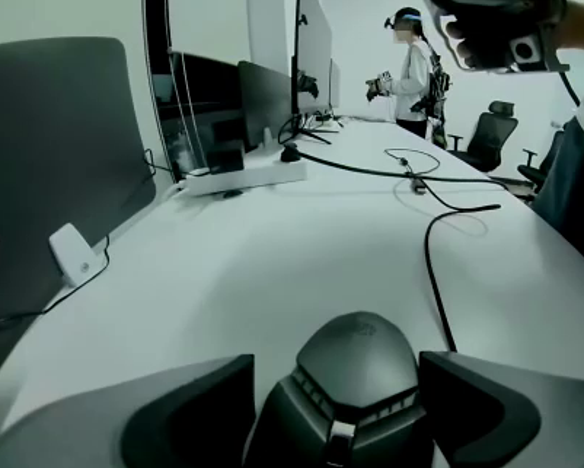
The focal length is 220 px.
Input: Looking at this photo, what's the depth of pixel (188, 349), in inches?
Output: 5.2 in.
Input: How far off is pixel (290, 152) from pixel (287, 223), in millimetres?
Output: 158 mm.
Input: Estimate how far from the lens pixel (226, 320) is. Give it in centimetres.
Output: 14.9 cm.
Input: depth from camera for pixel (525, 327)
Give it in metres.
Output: 0.091 m.
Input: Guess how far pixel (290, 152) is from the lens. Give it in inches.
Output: 13.9 in.
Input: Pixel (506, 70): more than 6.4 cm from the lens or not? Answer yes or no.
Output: Yes.
